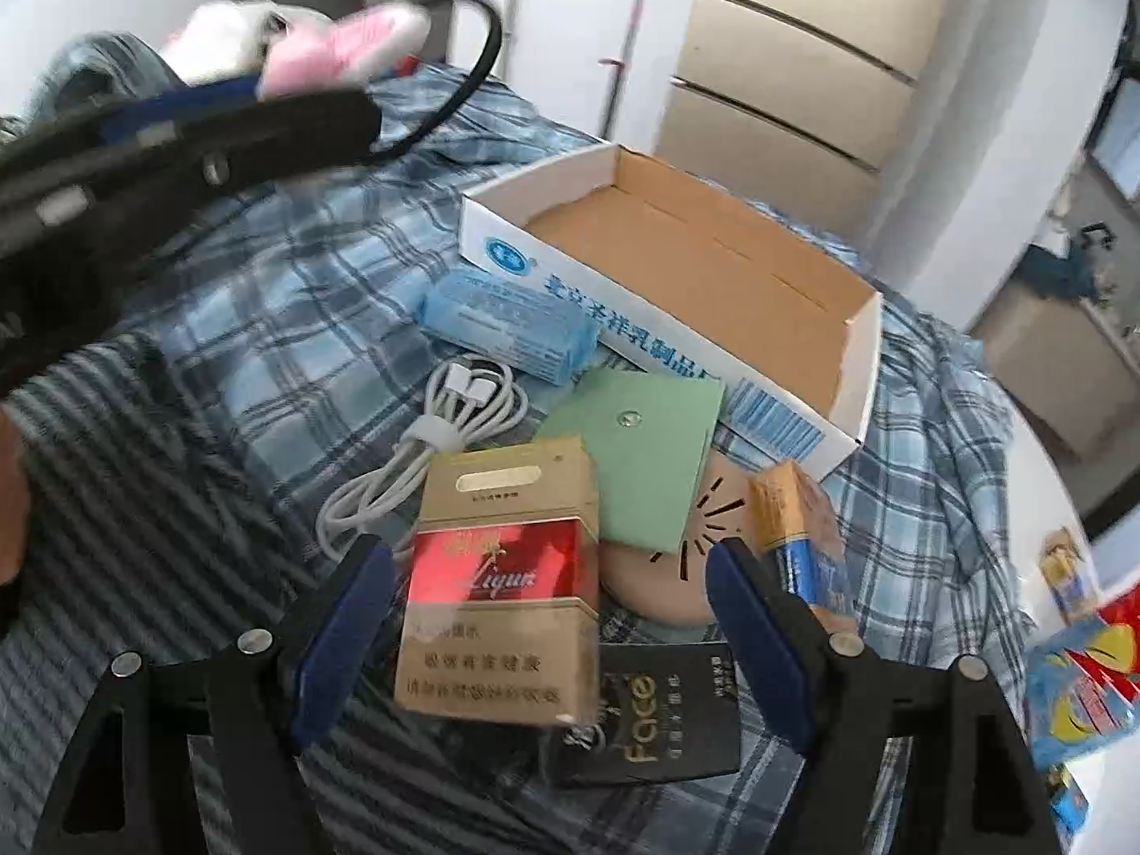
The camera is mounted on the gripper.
To drag the black packet across to the green card, does it go up or down in the image?
up
The black packet doesn't move. Which direction in the frame, up or down, does the blue tissue pack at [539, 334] have to travel to reach it?
down
Is the blue tissue pack wider than a width of 1cm?
yes
If the robot picked up the green card and carried it to the black packet, would that object end up farther from the camera or closer to it than where it started?
closer
